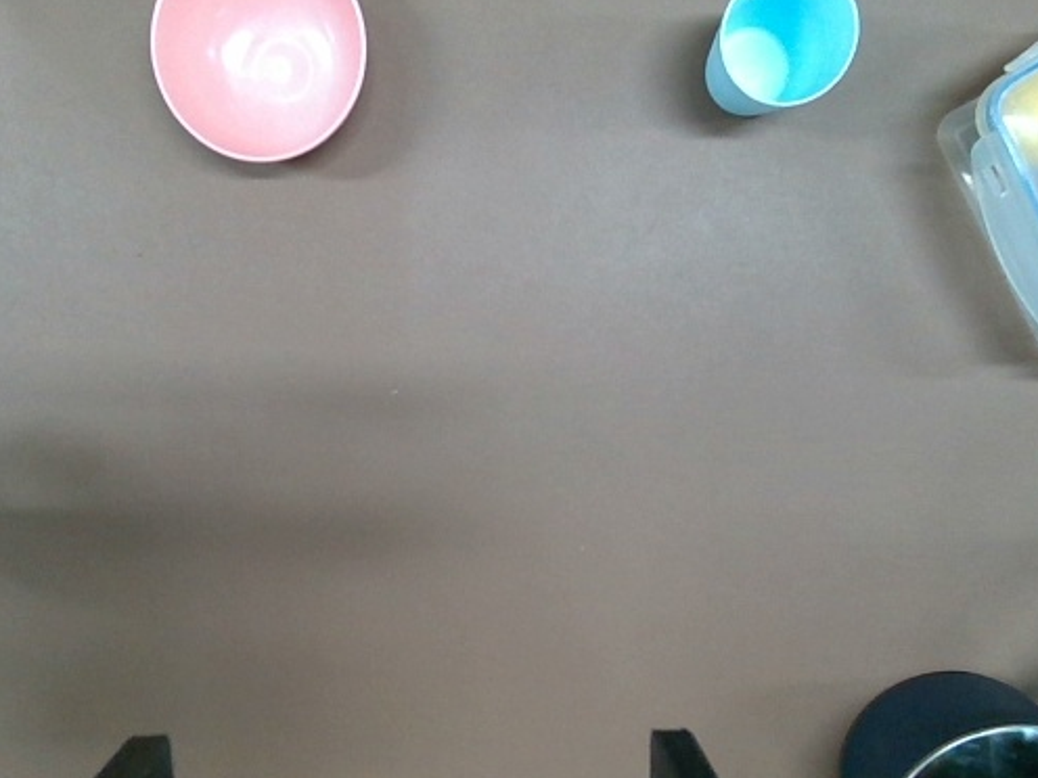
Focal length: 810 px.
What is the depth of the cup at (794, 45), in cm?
49.9
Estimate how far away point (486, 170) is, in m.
0.548
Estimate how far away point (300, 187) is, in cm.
55.6
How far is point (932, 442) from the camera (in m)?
0.570
